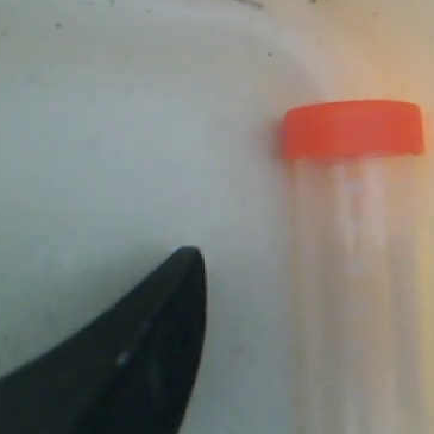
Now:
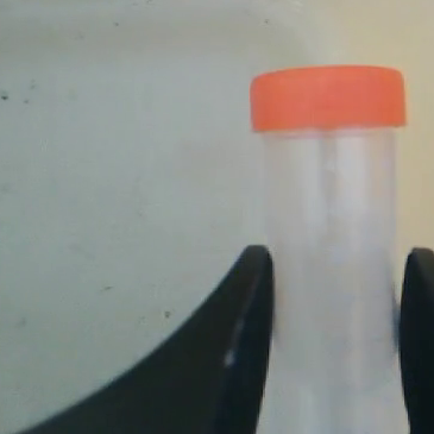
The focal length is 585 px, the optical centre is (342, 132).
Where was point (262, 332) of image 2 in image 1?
on the gripper
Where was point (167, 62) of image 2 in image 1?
[269, 110]
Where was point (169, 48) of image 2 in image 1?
[274, 92]
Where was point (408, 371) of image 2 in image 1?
on the gripper
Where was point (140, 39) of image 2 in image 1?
[242, 76]
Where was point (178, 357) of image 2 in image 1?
on the gripper
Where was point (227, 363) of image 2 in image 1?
on the gripper
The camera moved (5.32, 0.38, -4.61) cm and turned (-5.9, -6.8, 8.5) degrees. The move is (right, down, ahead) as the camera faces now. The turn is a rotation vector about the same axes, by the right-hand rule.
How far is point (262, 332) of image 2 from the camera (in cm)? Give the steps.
Match in image 1: it moves with the camera, so can't triangulate
Depth ≈ 9.9 cm
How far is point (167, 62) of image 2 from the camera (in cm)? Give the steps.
Match in image 1: (269, 110)
Lens distortion: small
Without the rotation = (269, 110) rotated by (5.9, 6.8, -8.5) degrees = (331, 56)
Shift in x = 331 - 167 = 164 px
Pixels from centre = 331 - 342 = -11 px
Depth = (focal length * move right - pixels from centre * move ahead) / shift = (585 * 5.32 - (-11) * (-4.61)) / 164 = (3112.2 - 50.71) / 164 = 3061.49 / 164 = 18.7 cm
